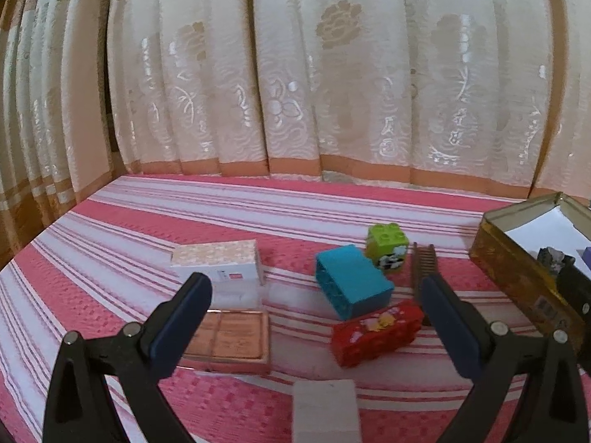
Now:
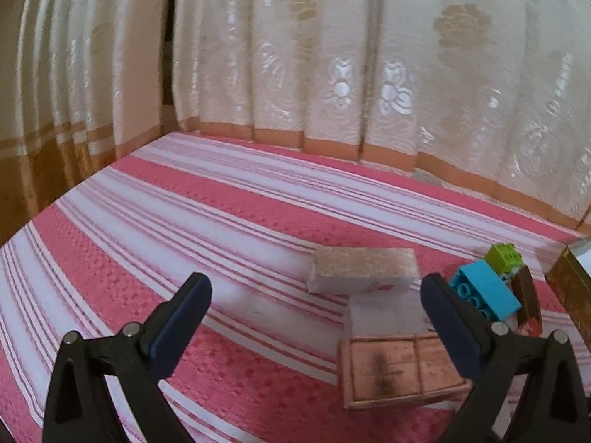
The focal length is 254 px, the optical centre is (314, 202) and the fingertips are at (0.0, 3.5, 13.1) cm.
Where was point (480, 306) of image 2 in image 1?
[337, 291]
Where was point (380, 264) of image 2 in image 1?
[220, 254]
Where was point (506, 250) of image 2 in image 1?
[385, 231]
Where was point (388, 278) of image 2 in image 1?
[227, 266]
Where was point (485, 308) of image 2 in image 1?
[340, 293]
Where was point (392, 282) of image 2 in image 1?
[237, 270]
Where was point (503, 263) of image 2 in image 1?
[377, 244]
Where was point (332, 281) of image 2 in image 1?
[183, 271]
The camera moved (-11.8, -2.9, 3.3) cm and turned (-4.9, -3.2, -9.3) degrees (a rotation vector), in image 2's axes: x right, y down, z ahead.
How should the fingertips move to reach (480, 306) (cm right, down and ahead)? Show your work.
In image 1: (337, 291)
Lens distortion: too large to triangulate
Depth by eye ≈ 16.1 cm
Right of the camera ≈ 13.5 cm
Down from the camera ≈ 8.4 cm
Offset = (right, down, depth) - fingertips = (13.5, 8.4, 16.1) - (0.0, 3.5, 13.1) = (13.5, 4.9, 3.0) cm
If I closed now, would that point be between the fingertips? no
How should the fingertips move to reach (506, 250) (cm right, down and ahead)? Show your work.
In image 1: (385, 231)
Lens distortion: too large to triangulate
Depth by eye ≈ 20.0 cm
Right of the camera ≈ 19.5 cm
Down from the camera ≈ 4.8 cm
Offset = (right, down, depth) - fingertips = (19.5, 4.8, 20.0) - (0.0, 3.5, 13.1) = (19.5, 1.3, 6.9) cm
If I closed now, would that point be between the fingertips? no
